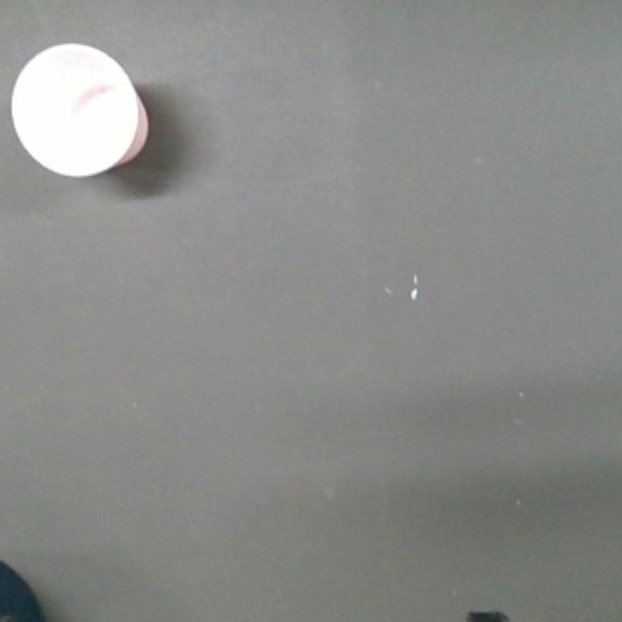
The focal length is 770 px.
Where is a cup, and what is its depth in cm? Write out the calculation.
Position in the image: (76, 109)
Edges: (45, 49), (105, 170)
Size in the image = √((105 − 45)² + (170 − 49)²) = 135 px
Physical size ≈ 7.8 cm
Distance = focal length × physical size / size in the image = 770 × 7.8 / 135 = 44.5 cm
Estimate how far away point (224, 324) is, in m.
0.571
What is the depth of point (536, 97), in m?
0.531
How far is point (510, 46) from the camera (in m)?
0.524
